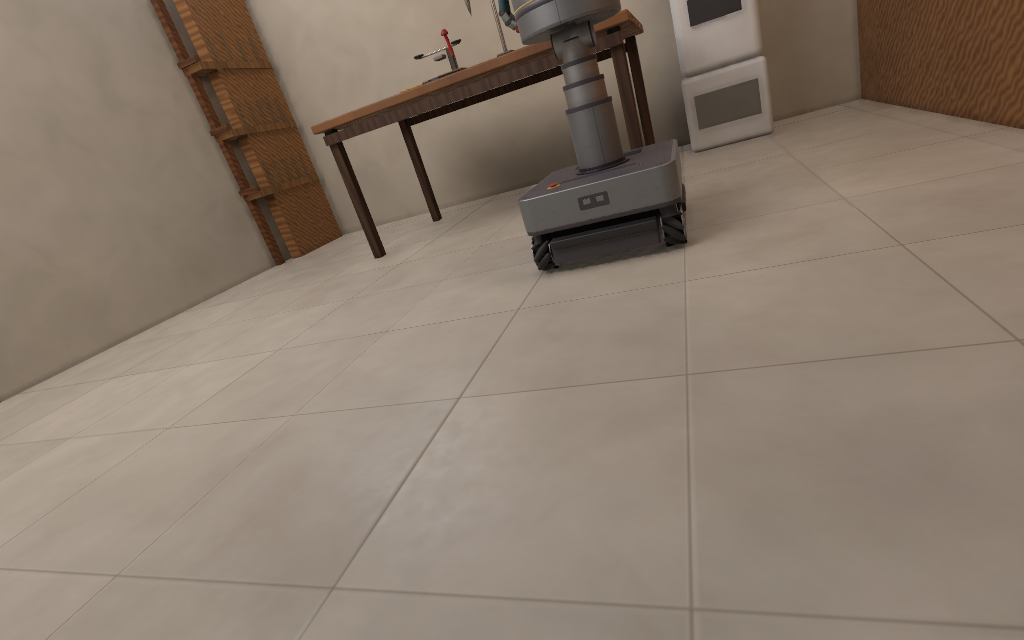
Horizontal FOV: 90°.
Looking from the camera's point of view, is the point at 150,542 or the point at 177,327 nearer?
the point at 150,542

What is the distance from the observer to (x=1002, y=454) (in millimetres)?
632

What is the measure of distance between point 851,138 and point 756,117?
0.807 m

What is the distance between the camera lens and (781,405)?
0.834 meters

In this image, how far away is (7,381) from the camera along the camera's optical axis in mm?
2614

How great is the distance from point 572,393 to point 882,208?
1147 mm

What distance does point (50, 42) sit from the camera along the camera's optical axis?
3020 mm

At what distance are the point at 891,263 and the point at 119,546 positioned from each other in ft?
5.722

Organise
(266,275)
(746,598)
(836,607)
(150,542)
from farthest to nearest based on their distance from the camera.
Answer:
1. (266,275)
2. (150,542)
3. (746,598)
4. (836,607)

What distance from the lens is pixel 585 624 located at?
1.927 feet

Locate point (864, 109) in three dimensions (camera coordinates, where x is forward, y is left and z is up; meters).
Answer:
(3.017, -2.057, 1.228)

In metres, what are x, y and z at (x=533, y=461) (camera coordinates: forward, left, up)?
(0.889, -0.037, -0.243)

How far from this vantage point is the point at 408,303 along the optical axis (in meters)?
2.050

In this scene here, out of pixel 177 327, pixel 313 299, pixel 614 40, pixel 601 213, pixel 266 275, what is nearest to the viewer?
pixel 601 213

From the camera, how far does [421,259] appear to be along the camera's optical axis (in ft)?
9.126

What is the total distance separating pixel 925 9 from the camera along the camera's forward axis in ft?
7.695

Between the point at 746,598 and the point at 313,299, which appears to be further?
the point at 313,299

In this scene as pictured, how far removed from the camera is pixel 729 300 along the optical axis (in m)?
1.238

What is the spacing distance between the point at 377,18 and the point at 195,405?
3547mm

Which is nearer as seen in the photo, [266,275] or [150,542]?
[150,542]

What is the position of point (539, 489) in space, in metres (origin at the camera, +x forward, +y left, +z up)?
(0.819, -0.044, -0.269)

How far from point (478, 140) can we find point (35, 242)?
9.554 ft

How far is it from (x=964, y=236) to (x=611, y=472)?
3.456ft
